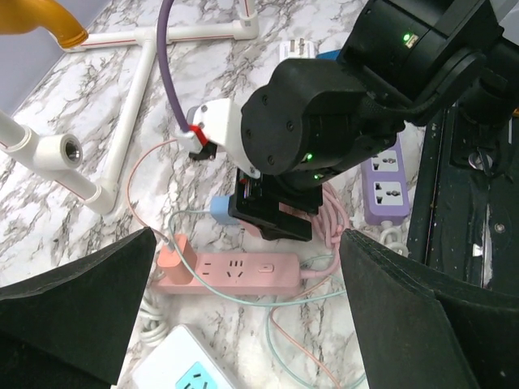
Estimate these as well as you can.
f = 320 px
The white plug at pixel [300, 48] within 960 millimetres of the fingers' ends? yes
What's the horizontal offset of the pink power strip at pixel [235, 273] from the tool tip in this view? 24 millimetres left
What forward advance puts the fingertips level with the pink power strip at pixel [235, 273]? 88 millimetres
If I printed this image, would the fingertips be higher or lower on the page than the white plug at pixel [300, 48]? lower
